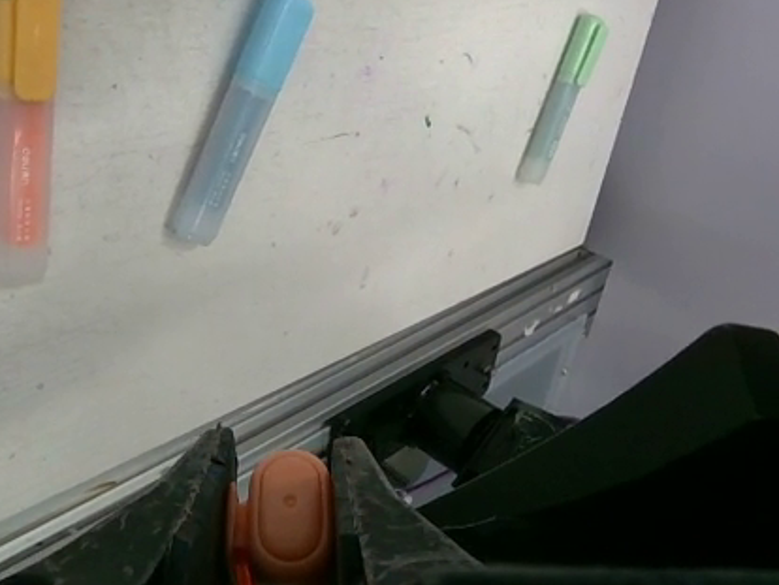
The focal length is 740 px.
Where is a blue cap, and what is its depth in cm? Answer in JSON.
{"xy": [283, 21], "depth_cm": 31.6}
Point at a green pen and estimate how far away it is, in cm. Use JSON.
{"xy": [588, 32], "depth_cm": 50.7}
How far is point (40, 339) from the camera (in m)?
0.327
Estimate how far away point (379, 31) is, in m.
0.381
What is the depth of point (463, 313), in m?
0.597
